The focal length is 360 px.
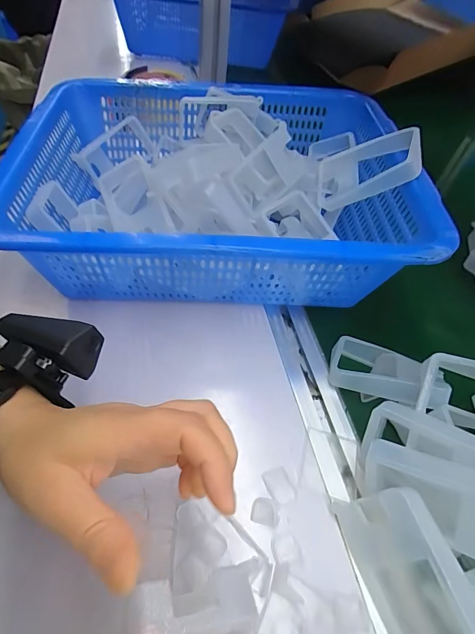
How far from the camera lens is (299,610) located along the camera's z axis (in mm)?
233

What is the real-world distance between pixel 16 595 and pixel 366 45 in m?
1.172

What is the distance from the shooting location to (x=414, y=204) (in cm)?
34.8

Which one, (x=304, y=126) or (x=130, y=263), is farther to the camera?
(x=304, y=126)

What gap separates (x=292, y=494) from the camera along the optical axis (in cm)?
27.5

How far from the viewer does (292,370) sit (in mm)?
348

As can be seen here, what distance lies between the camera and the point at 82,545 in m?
0.137

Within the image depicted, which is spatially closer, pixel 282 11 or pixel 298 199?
pixel 298 199

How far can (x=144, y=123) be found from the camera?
46.1cm

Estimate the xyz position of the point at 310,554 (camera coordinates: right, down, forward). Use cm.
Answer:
(4.8, 16.4, 25.3)

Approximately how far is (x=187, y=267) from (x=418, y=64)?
689 mm

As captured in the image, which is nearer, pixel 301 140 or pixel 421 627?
pixel 421 627

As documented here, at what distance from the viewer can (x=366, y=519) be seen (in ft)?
0.831

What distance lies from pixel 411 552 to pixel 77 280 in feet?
1.074

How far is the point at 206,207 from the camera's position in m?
0.363

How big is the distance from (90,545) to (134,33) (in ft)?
3.412

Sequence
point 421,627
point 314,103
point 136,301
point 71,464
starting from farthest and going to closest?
point 314,103, point 136,301, point 421,627, point 71,464

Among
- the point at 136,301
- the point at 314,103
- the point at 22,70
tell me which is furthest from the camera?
the point at 22,70

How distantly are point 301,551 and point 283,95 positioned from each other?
0.483 meters

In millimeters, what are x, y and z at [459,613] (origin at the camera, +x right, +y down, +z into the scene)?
(119, 162, 210)

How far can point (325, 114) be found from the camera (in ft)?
1.561

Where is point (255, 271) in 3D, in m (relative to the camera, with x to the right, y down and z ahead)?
(0.013, -0.039, 0.314)

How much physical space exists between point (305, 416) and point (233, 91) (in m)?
0.389
